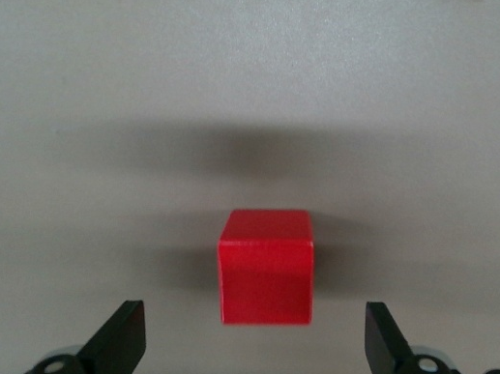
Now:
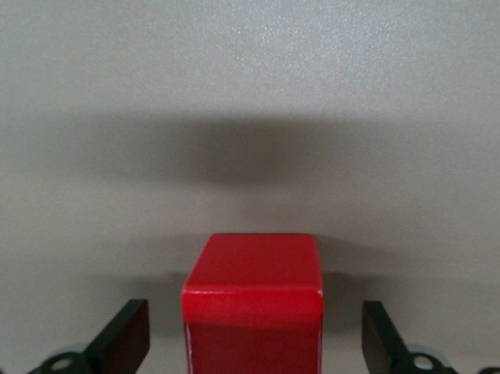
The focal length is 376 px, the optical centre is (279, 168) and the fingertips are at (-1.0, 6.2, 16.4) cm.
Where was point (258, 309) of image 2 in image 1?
[269, 256]
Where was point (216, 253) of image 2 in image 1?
[238, 220]
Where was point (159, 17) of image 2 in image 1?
[197, 52]
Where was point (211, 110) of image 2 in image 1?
[234, 119]
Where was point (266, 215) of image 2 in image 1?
[273, 196]
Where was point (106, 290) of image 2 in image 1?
[150, 255]
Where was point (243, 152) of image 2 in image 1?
[256, 150]
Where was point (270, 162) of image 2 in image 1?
[277, 158]
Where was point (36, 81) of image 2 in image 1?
[107, 97]
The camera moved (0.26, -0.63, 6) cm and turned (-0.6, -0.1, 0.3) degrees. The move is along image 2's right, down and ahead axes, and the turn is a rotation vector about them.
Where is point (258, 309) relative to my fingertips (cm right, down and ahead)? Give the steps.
In image 1: (269, 256)
Lens distortion: small
Without the rotation = (269, 256) rotated by (0.6, 0.1, -0.3) degrees = (270, 252)
Shift in y = 252 - 309 = -57 px
Pixels from centre = 252 - 168 = 84 px
Depth = (focal length · move down - pixels from centre · move ahead) / shift = (376 · (-0.63) - 84 · 6) / (-57) = (-236.88 - 504) / (-57) = -740.88 / (-57) = 13.0 cm
Right of the camera = (x - centre x) · depth / focal length = (258 - 279) · 13.0 / 376 = -0.7 cm
Down from the camera = (y - centre y) · depth / focal length = (309 - 168) · 13.0 / 376 = 4.9 cm
From the fingertips = (right, down, depth) - fingertips = (-0.7, 4.9, 13.0) - (-1.0, 6.2, 16.4) = (0.3, -1.3, -3.4) cm
Between the fingers? maybe
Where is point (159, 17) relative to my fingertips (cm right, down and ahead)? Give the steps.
In image 1: (197, 52)
Lens distortion: small
Without the rotation = (197, 52) rotated by (0.6, 0.1, -0.3) degrees = (197, 48)
Shift in x = 197 - 159 = 38 px
Pixels from centre = 197 - 279 = -82 px
Depth = (focal length · move right - pixels from centre · move ahead) / shift = (376 · 0.26 - (-82) · 6) / 38 = (97.76 - (-492)) / 38 = 589.76 / 38 = 15.5 cm
Right of the camera = (x - centre x) · depth / focal length = (159 - 279) · 15.5 / 376 = -4.9 cm
Down from the camera = (y - centre y) · depth / focal length = (17 - 168) · 15.5 / 376 = -6.2 cm
From the fingertips = (right, down, depth) - fingertips = (-4.9, -6.2, 15.5) - (-1.0, 6.2, 16.4) = (-3.9, -12.4, -0.9) cm
Between the fingers? no
